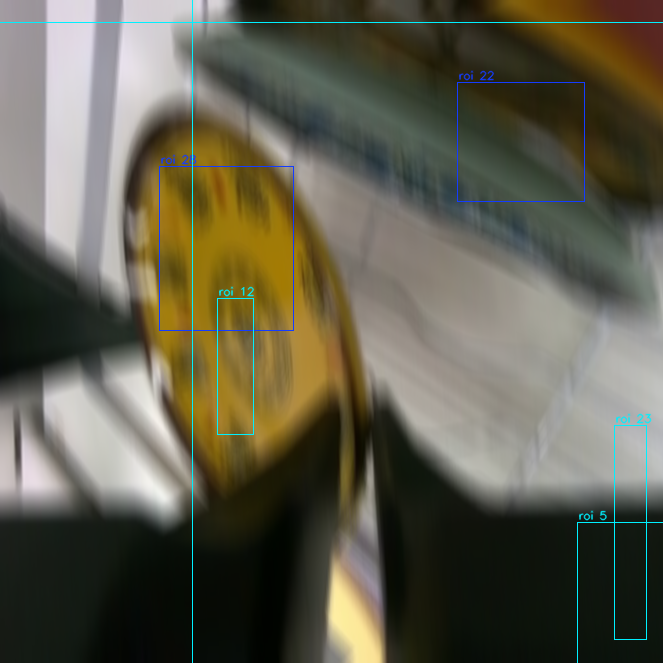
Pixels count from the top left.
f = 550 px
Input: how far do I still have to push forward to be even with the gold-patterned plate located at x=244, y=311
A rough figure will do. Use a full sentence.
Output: Moving straight along its axis, the tool tip reaches the level of the gold-patterned plate located at x=244, y=311 after 4 centimetres.
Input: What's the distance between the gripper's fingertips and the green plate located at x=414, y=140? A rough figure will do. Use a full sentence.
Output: The distance from the fingertips to the green plate located at x=414, y=140 is 8 centimetres.
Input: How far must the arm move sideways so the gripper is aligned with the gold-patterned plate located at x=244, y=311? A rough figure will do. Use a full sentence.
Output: The sideways correction needed to align the end effector with the gold-patterned plate located at x=244, y=311 is 4 centimetres to the left.
